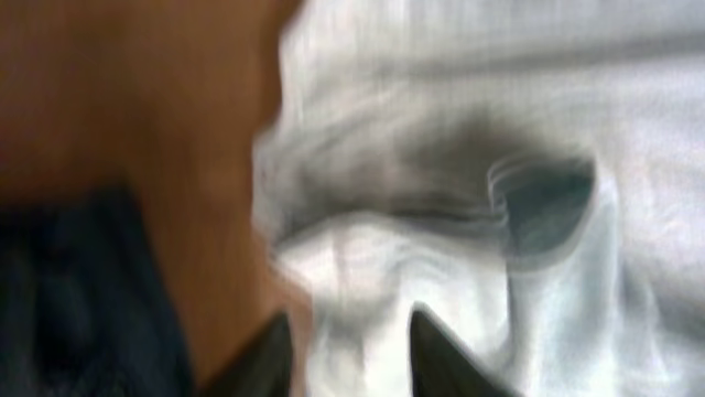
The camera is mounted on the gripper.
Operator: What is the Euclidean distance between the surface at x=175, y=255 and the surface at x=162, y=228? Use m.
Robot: I get 0.016 m.
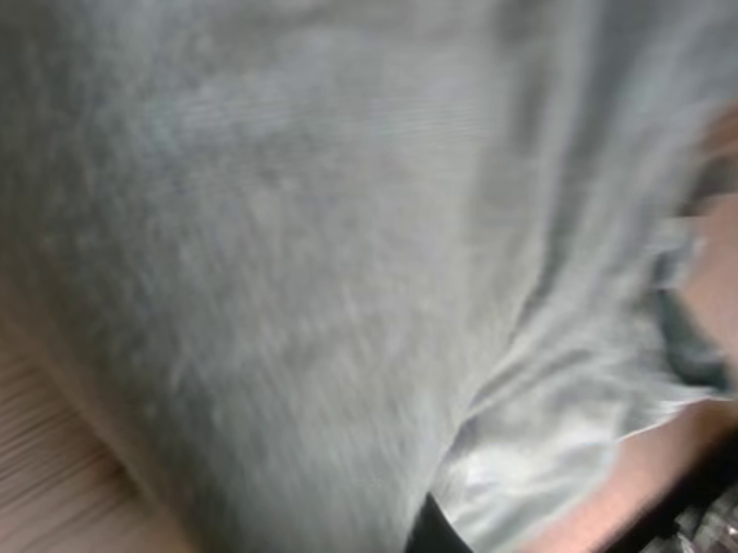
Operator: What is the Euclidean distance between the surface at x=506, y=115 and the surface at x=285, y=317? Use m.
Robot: I get 0.086 m.
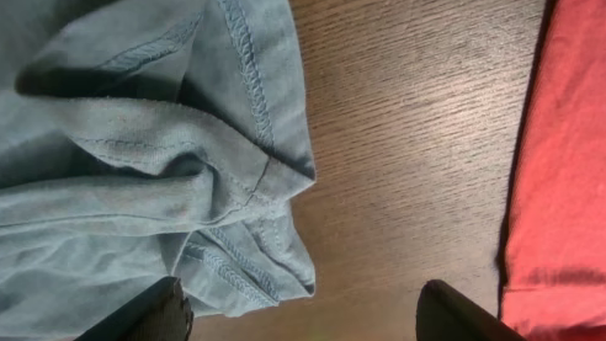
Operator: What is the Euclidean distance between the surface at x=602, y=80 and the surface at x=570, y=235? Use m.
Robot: I get 0.093 m.
